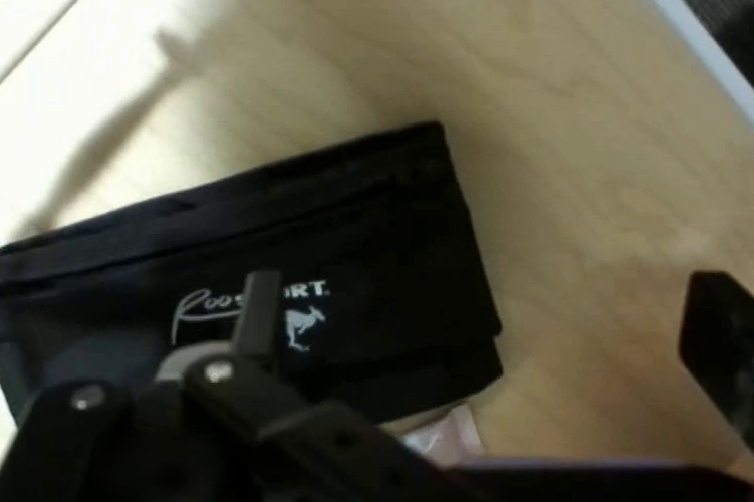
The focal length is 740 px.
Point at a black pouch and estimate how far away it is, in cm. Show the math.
Location: (108, 292)
Edge pixels: (1, 385), (477, 250)
Span in the image = sqrt((477 - 1)**2 + (385 - 250)**2) = 495 px
Real span ~ 16.3 cm
Depth = focal length * real span / span in the image = 740 * 16.3 / 495 = 24.4 cm
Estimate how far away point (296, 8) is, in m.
0.249
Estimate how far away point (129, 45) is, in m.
0.246
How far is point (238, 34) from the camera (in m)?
0.249
